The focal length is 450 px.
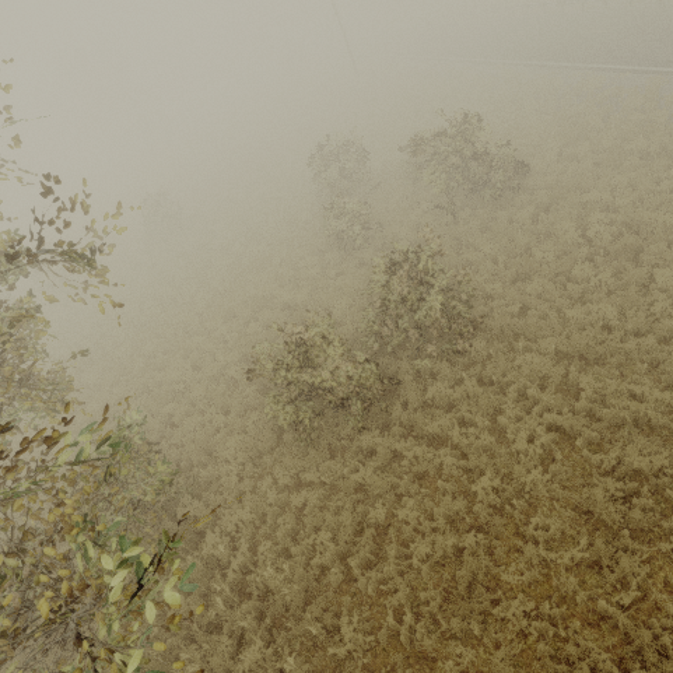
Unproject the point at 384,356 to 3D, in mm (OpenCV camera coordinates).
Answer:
(1306, 512, 12755)

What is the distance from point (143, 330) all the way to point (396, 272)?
1215cm

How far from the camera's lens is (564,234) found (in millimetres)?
13468

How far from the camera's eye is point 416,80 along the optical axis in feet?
108

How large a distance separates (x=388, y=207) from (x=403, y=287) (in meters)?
9.84

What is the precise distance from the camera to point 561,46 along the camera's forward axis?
1006 inches

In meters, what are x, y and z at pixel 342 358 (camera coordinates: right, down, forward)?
(0.10, 0.49, 10.54)

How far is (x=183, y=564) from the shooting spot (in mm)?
9796

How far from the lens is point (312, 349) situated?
422 inches

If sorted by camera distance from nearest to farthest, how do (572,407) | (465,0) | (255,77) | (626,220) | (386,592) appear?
(386,592)
(572,407)
(626,220)
(465,0)
(255,77)

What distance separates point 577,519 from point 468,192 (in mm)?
12631

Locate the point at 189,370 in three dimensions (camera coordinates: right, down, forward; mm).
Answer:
(-5125, 1123, 15411)

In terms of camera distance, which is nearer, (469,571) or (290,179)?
(469,571)

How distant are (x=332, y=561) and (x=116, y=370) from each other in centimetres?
1256

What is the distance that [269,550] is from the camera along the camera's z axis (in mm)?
9760

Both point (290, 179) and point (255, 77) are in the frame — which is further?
point (255, 77)

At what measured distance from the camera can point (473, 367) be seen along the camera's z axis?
37.8 feet

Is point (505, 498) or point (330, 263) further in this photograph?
point (330, 263)

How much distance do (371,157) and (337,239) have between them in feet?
29.6

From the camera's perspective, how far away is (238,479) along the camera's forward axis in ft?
38.3

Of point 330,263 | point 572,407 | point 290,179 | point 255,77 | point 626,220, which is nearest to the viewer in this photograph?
point 572,407

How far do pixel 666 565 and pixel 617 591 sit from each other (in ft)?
2.77
